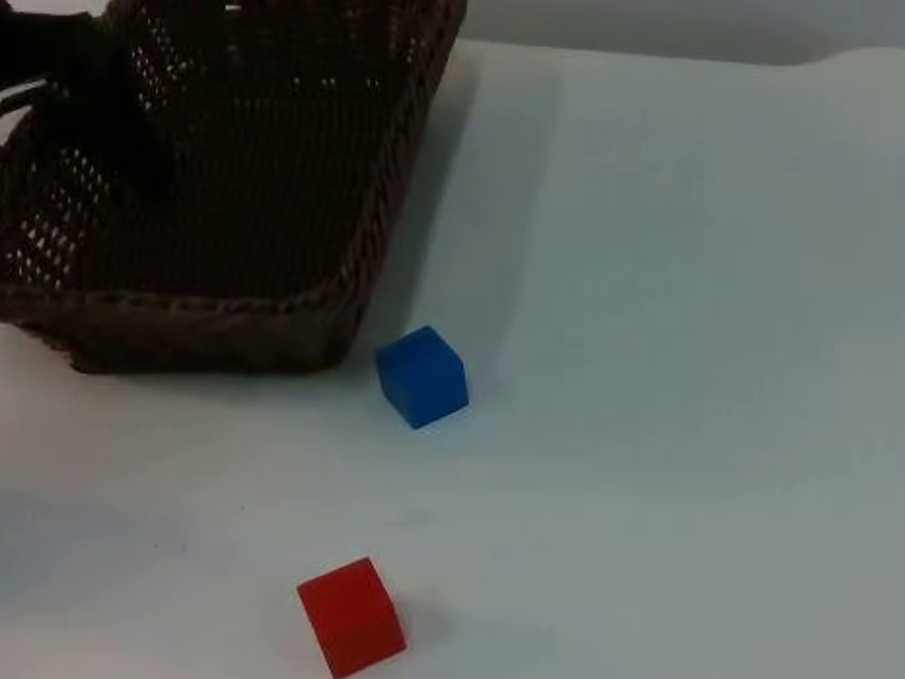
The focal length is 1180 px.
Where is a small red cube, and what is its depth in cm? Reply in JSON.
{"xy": [349, 607], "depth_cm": 43.9}
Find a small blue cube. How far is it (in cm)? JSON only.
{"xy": [423, 378], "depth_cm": 51.7}
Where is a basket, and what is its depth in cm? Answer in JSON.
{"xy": [289, 96], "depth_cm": 70.5}
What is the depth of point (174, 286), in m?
0.59
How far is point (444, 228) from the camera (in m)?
0.63
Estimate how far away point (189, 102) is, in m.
0.69
